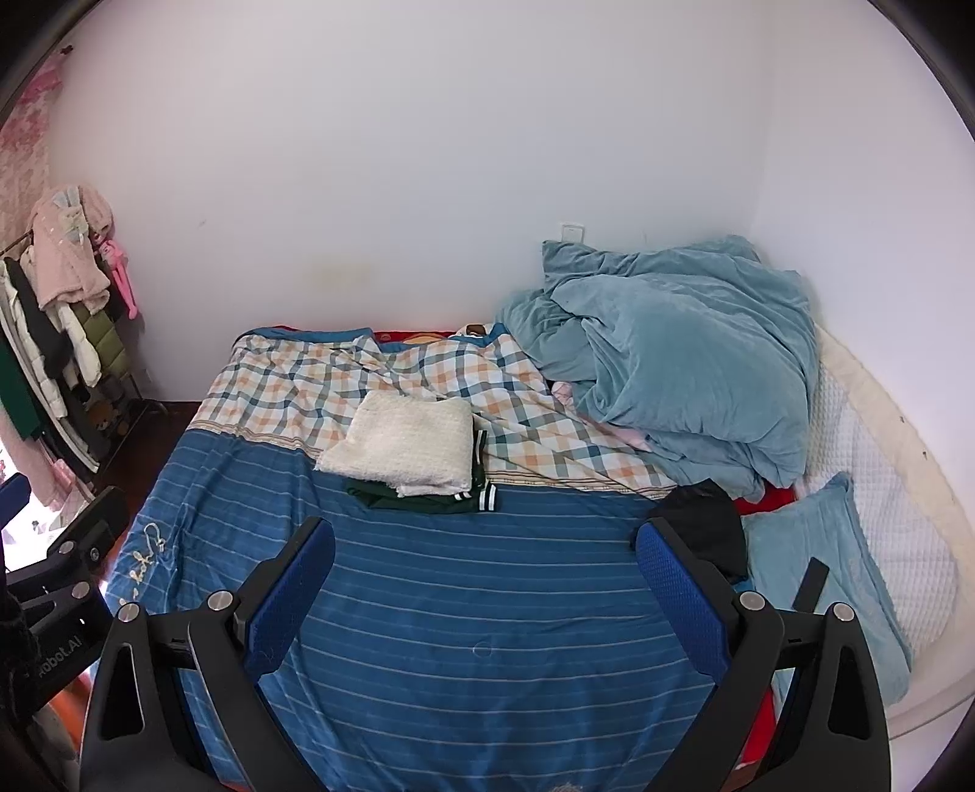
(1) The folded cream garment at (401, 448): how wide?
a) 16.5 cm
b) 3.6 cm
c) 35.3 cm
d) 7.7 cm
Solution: c) 35.3 cm
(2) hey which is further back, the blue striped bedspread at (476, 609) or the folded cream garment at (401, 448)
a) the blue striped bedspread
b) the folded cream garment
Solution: b) the folded cream garment
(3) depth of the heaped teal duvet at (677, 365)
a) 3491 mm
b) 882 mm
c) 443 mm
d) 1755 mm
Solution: b) 882 mm
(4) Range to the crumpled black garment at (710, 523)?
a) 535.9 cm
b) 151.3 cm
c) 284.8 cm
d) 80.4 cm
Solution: d) 80.4 cm
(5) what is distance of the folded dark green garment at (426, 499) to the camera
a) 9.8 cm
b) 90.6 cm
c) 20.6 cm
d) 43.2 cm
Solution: b) 90.6 cm
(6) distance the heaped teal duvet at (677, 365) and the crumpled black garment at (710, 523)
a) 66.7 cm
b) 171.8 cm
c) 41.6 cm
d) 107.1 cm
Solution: c) 41.6 cm
